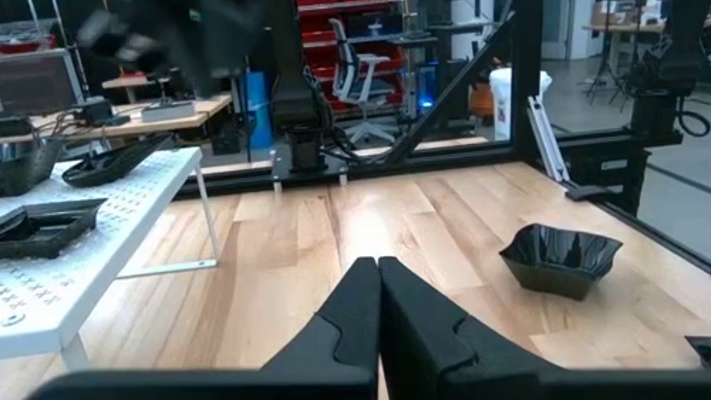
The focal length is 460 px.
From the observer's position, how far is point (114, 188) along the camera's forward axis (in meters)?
0.36

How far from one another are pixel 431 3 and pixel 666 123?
10.750 ft

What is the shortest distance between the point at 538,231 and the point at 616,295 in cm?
8.3

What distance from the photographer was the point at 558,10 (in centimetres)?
452.2

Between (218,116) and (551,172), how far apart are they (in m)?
1.72

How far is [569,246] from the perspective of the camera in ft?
1.36

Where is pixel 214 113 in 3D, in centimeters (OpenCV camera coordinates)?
(-64.0, -39.1, 205.3)

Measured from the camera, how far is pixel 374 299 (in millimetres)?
81

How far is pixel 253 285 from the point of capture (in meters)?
0.47

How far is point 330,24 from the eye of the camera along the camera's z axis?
12.854 feet

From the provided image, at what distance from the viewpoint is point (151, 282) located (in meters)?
0.49

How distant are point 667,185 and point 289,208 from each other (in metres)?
2.61

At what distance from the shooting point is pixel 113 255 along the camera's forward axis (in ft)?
0.82

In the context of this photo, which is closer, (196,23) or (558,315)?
(196,23)

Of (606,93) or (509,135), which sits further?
(606,93)

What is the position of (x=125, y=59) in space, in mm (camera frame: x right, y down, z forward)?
(-168, -103, 330)

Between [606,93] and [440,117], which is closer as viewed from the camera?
[440,117]
